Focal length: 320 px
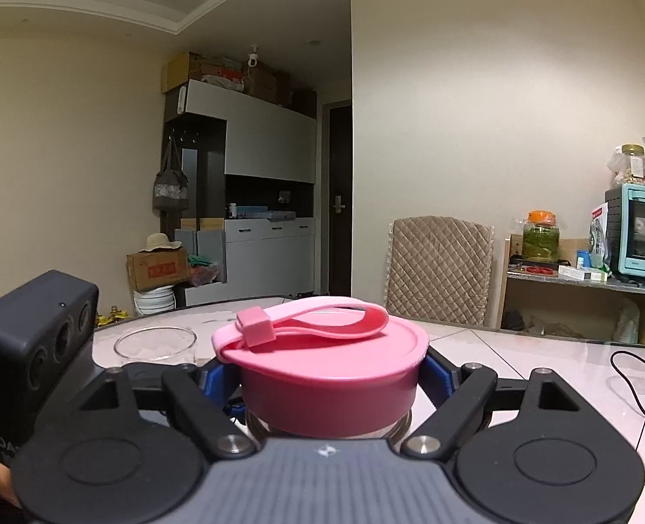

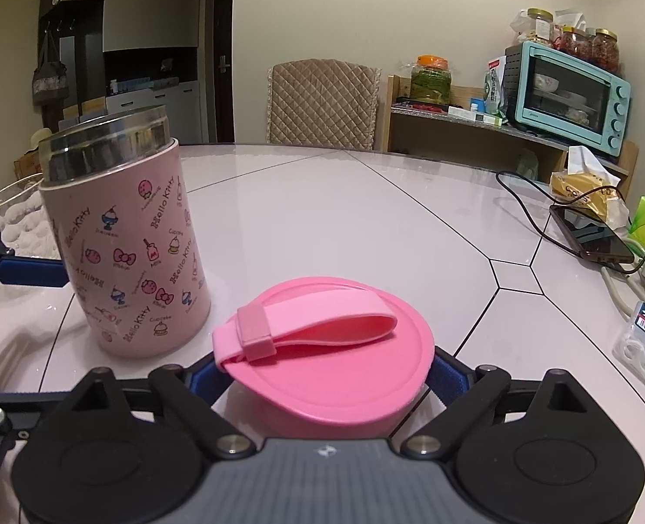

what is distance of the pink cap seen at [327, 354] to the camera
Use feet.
0.4

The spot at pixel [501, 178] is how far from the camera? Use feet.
1.5

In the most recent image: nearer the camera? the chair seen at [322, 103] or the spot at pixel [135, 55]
chair seen at [322, 103]

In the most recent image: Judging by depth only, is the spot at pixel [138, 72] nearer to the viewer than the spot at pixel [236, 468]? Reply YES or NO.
NO

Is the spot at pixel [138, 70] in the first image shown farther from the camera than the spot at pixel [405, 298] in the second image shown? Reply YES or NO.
YES

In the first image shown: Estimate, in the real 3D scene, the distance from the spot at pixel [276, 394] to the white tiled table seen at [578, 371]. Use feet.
1.5

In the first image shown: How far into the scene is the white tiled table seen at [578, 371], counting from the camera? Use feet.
1.1

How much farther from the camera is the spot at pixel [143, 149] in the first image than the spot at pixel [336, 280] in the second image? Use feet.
6.2

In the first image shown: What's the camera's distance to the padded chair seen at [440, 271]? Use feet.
3.8

